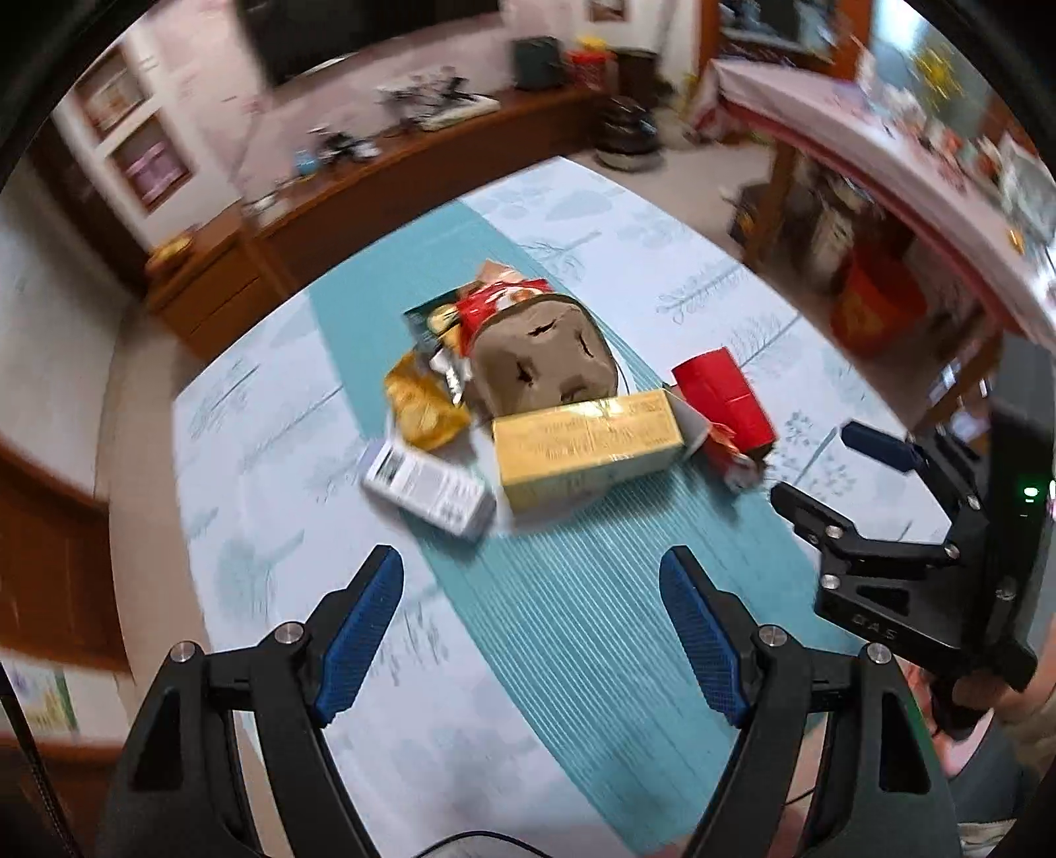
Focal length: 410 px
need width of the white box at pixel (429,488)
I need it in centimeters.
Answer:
4.0 centimeters
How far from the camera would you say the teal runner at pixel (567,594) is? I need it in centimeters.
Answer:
25.5 centimeters
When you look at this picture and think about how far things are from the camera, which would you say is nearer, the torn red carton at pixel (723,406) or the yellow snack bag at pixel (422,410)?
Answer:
The torn red carton
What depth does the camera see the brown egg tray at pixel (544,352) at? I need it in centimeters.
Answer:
25.2 centimeters
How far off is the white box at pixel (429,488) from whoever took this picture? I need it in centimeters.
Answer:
26.0 centimeters
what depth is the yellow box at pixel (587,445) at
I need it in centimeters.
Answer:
24.0 centimeters
